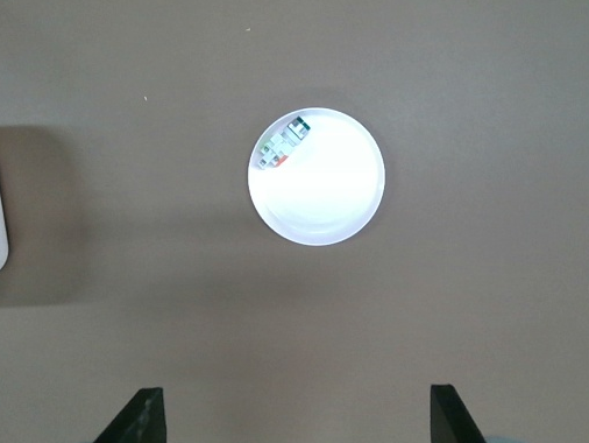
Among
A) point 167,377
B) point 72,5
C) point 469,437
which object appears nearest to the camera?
point 469,437

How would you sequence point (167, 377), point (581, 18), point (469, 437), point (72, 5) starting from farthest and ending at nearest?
point (167, 377) > point (72, 5) > point (581, 18) > point (469, 437)

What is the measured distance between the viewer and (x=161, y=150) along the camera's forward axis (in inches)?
25.18

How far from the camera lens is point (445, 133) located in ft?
1.964

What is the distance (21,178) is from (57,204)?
0.061 meters

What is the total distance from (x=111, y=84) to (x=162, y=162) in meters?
0.124

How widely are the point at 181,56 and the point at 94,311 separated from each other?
0.387 metres

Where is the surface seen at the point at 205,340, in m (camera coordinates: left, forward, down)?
(0.131, 0.673, 0.177)

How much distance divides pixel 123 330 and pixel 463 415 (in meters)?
0.646

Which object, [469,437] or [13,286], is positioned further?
[13,286]

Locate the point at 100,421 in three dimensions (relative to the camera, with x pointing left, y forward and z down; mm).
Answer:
(298, 708, 309)

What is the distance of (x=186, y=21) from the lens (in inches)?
24.06

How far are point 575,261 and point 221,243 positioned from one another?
50.2 centimetres

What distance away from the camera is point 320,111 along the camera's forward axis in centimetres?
59.7

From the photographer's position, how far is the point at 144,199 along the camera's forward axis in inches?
25.65

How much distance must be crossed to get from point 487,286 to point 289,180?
1.044ft

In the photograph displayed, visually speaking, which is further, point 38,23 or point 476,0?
point 38,23

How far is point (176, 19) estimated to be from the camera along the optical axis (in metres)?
0.612

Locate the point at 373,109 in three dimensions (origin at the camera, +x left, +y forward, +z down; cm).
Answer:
(-10.6, 60.4, -15.1)

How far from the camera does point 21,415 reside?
2.358 ft

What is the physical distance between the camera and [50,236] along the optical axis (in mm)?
672

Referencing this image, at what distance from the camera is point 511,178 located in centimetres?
59.8
